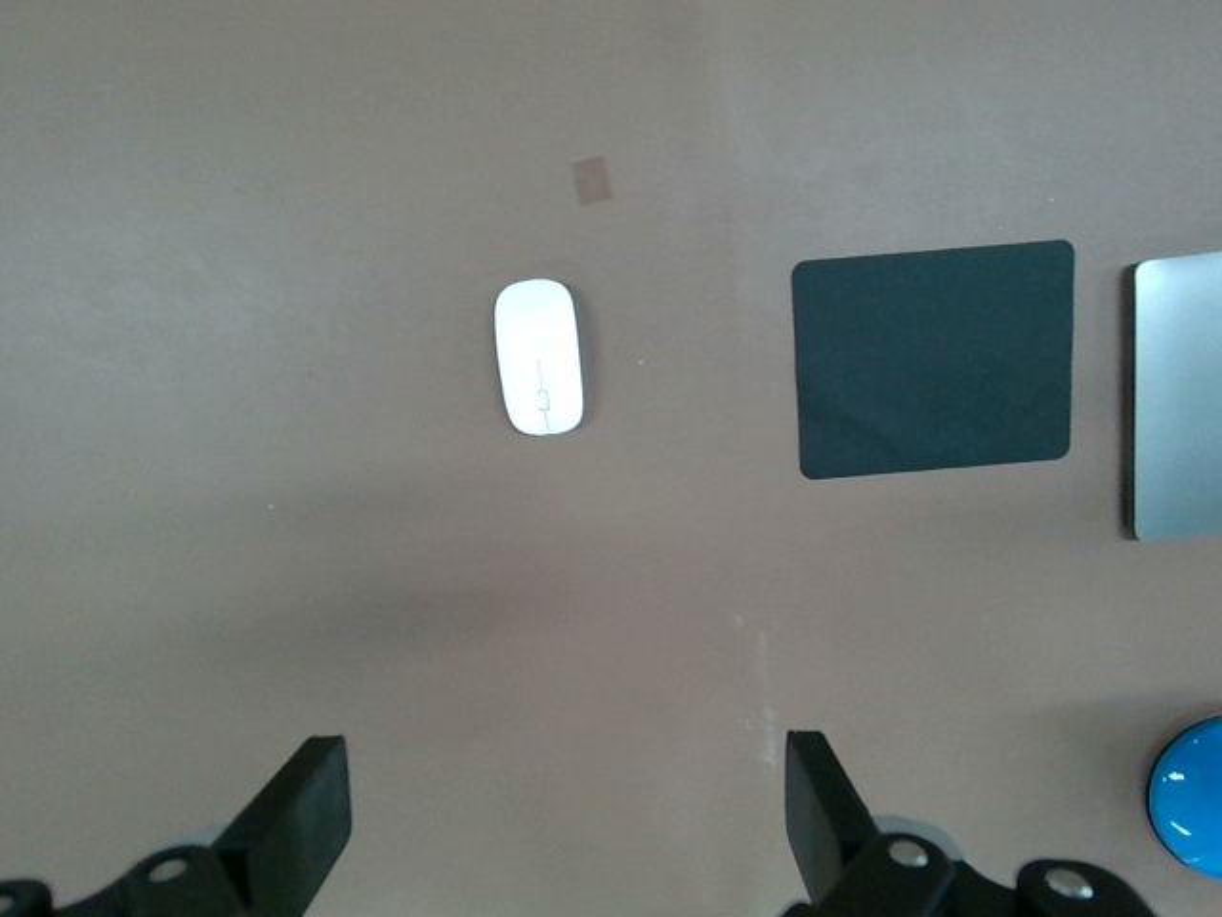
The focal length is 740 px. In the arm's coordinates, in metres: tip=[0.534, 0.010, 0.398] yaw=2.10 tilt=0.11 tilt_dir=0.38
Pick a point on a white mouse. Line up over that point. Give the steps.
White mouse: pixel (537, 316)
Where the gripper would land: (611, 445)
Offset right in the picture ≈ -0.052 m
Offset up in the picture ≈ 0.098 m
Picture right, in the arm's axes = (cos(yaw), sin(yaw)) = (cos(2.10), sin(2.10)) = (-0.505, 0.863)
Picture up, in the arm's axes = (-sin(yaw), cos(yaw)) = (-0.863, -0.505)
Move = offset right × picture right + offset up × picture up = -0.052 × (-0.505, 0.863) + 0.098 × (-0.863, -0.505) = (-0.058, -0.094) m
Target = tip + move = (0.534, 0.010) + (-0.058, -0.094) = (0.476, -0.084) m
Length of the move = √((-0.058)² + (-0.094)²) = 0.110 m
Lined up before the move (within 0.02 m)? 0.110 ≥ 0.02, so no
